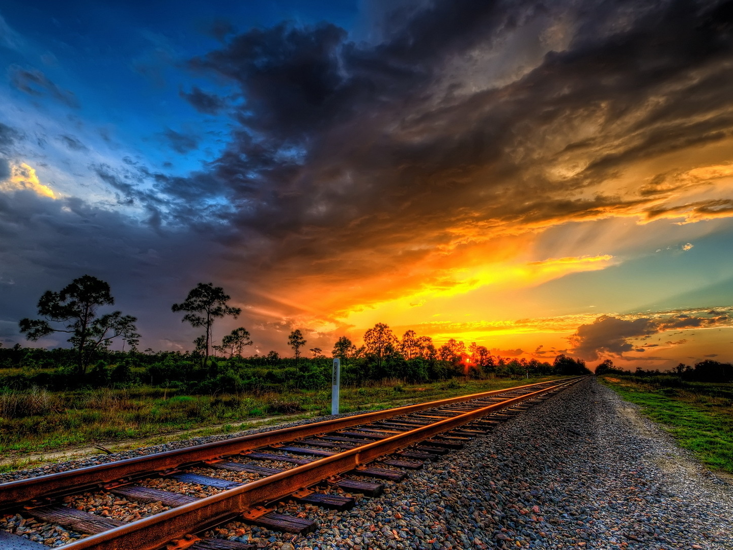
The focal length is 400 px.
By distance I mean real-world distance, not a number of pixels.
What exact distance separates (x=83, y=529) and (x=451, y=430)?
24.2 feet

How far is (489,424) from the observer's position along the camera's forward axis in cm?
1053

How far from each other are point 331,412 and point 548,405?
9.30 meters

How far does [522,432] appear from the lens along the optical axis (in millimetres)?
9575

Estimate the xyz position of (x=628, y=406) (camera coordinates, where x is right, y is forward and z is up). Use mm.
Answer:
(13491, 19713, -6799)

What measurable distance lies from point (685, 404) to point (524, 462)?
22.5 metres

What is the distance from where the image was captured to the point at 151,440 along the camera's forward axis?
942 cm

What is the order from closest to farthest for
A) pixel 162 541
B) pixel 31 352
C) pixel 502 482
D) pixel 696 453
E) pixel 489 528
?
pixel 162 541
pixel 489 528
pixel 502 482
pixel 696 453
pixel 31 352

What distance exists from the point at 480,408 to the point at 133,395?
18.4 m

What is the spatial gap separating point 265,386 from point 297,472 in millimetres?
21314

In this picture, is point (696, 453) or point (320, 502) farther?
point (696, 453)

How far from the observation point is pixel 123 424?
11470 mm

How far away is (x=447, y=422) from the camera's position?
31.1ft

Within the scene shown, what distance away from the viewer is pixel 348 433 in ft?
28.5

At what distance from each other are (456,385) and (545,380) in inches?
946

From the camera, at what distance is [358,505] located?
453cm

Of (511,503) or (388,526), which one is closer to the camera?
(388,526)

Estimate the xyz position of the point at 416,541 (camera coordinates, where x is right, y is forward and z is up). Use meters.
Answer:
(0.49, 3.83, -2.58)

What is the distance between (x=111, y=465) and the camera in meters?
5.26

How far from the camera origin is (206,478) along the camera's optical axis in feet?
17.8

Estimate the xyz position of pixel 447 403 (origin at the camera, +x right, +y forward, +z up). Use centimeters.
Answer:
(308, 1481, -487)

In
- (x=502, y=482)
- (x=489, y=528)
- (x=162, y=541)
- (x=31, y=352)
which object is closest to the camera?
(x=162, y=541)

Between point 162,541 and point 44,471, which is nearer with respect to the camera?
point 162,541
